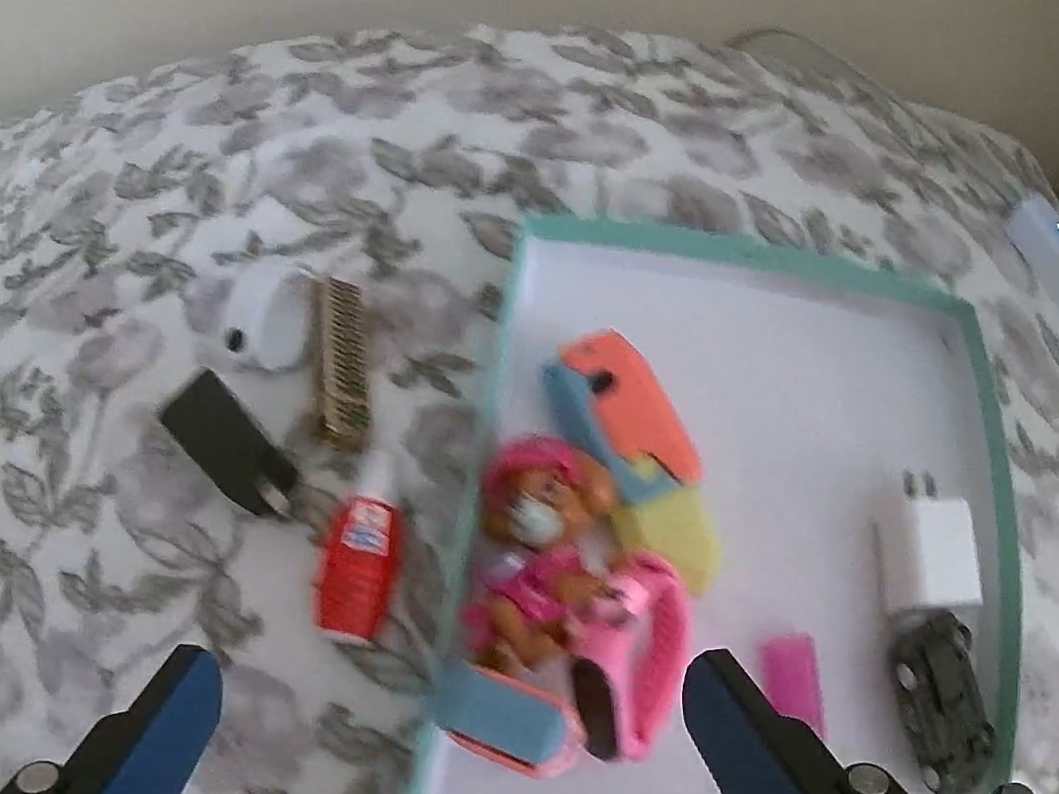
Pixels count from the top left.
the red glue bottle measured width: 2.8 centimeters
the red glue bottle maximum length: 7.4 centimeters
